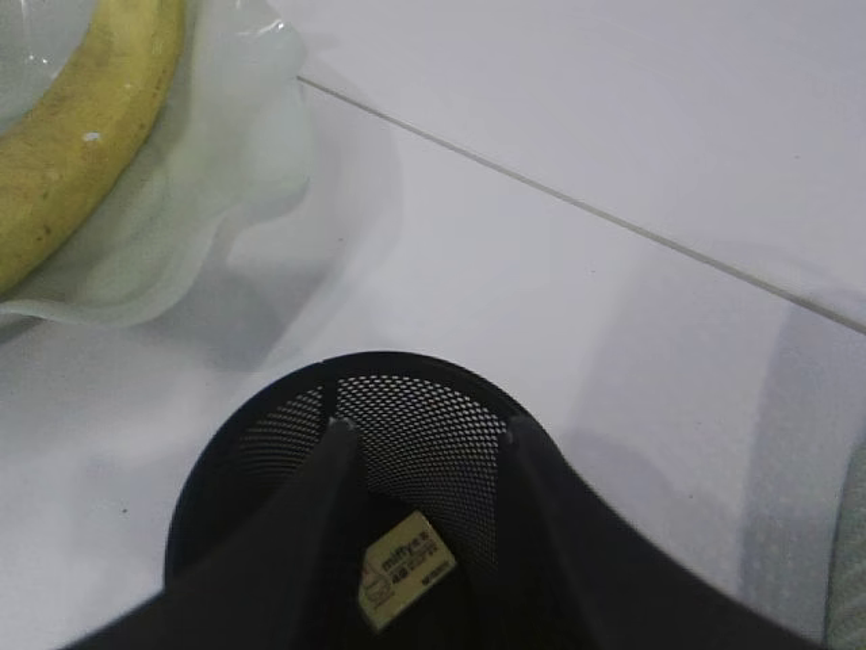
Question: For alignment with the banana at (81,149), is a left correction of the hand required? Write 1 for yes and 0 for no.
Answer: 1

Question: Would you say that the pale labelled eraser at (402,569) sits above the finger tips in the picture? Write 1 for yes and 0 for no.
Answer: 0

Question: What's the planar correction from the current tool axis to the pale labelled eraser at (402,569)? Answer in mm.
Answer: left by 8, down by 91

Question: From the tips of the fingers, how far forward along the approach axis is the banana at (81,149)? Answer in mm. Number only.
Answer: 167

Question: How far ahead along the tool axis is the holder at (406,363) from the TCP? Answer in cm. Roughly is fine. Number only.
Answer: 4

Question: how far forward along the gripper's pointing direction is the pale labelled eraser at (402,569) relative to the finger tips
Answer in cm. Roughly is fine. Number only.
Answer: 6

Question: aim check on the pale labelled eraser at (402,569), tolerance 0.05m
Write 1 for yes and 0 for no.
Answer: 0

